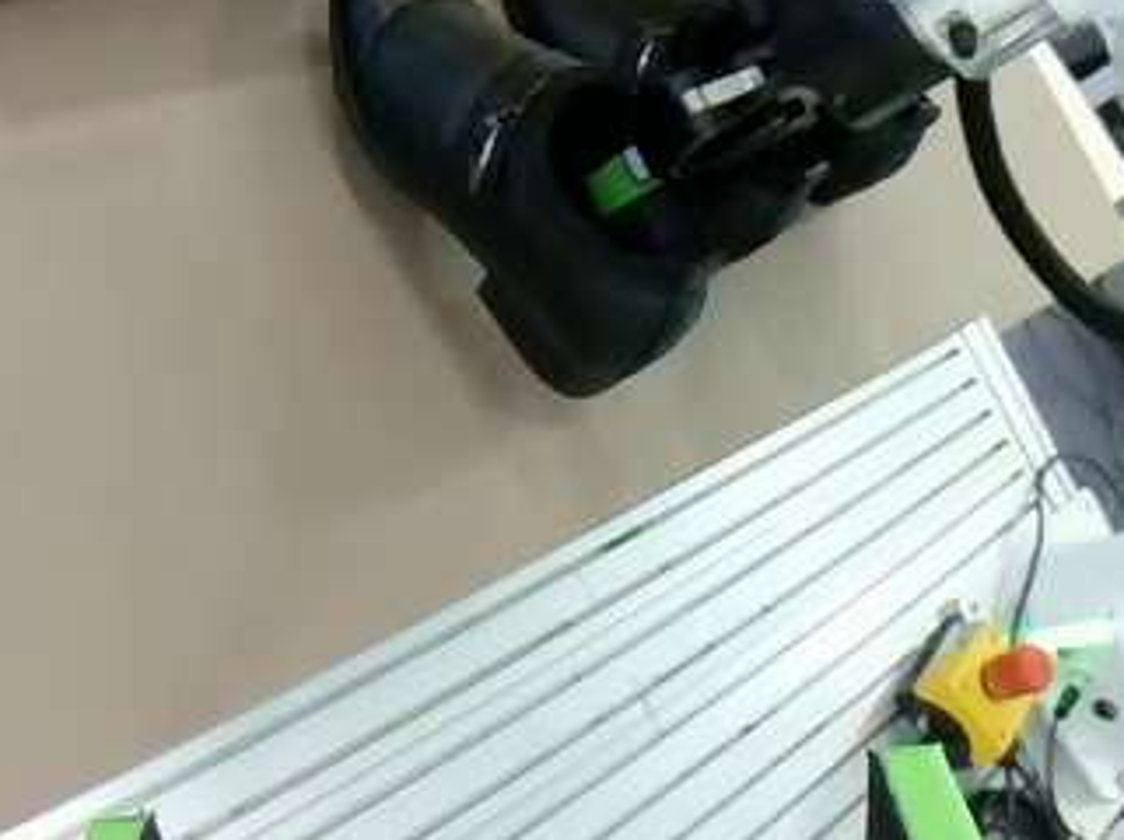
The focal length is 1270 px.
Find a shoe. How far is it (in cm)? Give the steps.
Position in the image: (491, 131)
Edges: (421, 209), (598, 72)
Size in the image = √((598 − 421)² + (209 − 72)²) = 224 px
Actual size ≈ 10.4 cm
Distance = focal length × actual size ÷ size in the image = 1270 × 10.4 ÷ 224 = 59.0 cm
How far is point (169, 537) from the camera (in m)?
0.520
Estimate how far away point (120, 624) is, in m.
0.498
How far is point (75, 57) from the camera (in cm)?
56.5
